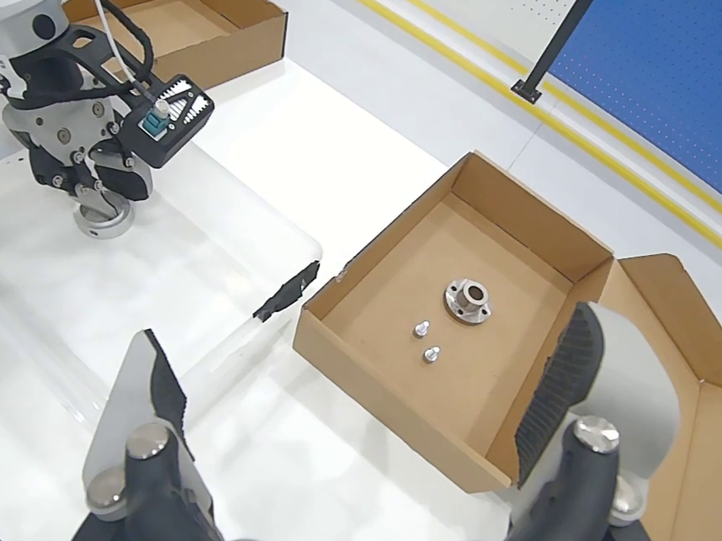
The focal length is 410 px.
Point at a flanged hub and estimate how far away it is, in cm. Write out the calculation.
Pixel: (470, 299)
Endpoints: (463, 279), (470, 324)
Size in pixels = sqrt((470 - 463)**2 + (324 - 279)**2) = 46 px
Actual size ~ 4.9 cm
Distance from the camera = focal length * actual size / size in pixels = 410 * 4.9 / 46 = 43.7 cm
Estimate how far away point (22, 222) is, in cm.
36.4
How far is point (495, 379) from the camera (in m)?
0.415
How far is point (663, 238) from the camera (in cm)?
165.1
